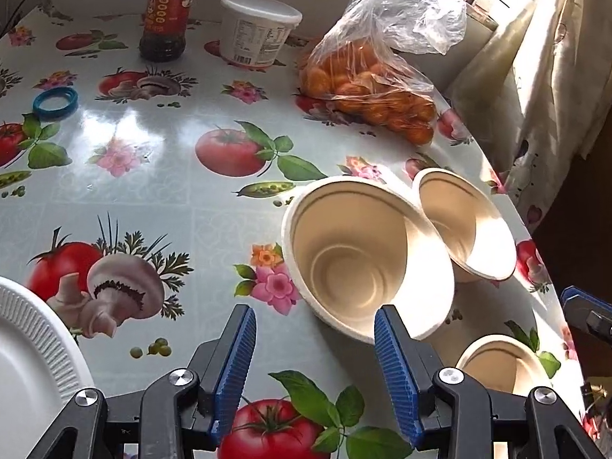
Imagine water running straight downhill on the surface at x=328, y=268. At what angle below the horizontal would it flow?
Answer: About 6 degrees.
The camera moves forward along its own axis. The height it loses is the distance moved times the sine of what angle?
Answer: About 47 degrees.
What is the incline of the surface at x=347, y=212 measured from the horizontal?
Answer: About 60 degrees.
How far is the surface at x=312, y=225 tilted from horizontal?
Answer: About 57 degrees.
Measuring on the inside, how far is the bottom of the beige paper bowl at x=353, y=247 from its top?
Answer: About 4.7 cm.
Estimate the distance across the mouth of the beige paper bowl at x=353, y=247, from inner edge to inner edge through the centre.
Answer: About 11.9 cm.
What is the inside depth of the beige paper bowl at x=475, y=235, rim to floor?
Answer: About 4.6 cm.
